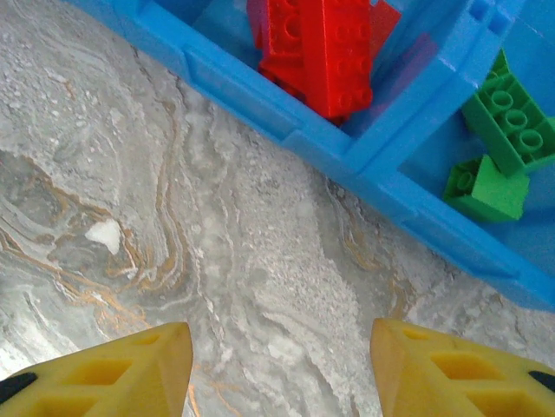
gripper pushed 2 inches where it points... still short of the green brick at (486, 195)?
yes

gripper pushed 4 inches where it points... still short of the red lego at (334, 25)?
yes

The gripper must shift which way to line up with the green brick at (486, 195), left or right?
right

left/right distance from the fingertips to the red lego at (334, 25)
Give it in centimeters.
right 2.8 centimeters

